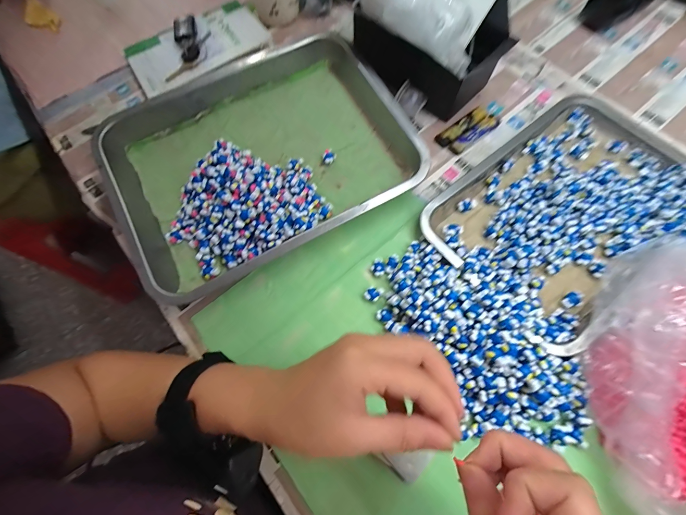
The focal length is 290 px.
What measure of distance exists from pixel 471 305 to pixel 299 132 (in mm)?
310

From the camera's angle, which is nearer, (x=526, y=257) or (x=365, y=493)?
(x=365, y=493)

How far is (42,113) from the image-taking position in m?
0.510

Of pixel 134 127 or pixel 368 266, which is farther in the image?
pixel 134 127

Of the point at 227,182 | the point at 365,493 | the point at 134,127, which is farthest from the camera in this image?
the point at 134,127

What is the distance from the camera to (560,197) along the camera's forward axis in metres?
0.330

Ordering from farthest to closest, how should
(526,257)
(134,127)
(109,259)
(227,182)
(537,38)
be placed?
(109,259), (537,38), (134,127), (227,182), (526,257)

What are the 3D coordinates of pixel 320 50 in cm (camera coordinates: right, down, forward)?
(-3.1, -28.4, 40.2)

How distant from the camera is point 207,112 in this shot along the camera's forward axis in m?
0.404

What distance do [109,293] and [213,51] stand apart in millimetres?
1338

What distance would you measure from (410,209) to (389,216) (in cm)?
2.9

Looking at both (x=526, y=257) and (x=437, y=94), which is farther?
(x=437, y=94)

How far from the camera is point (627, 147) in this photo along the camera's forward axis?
371mm

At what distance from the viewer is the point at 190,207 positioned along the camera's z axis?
353 millimetres

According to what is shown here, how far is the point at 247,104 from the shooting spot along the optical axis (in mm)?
406

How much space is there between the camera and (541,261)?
0.323 meters

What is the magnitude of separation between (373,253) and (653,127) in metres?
0.416

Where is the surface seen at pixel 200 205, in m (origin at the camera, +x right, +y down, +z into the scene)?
(-0.166, -0.061, 0.341)

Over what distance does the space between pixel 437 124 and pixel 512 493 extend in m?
0.410

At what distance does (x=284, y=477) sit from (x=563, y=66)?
2.097 feet

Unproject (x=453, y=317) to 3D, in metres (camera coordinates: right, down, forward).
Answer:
(0.106, 0.057, 0.280)

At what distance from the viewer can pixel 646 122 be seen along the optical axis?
0.394m

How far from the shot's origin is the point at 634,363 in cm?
24.2
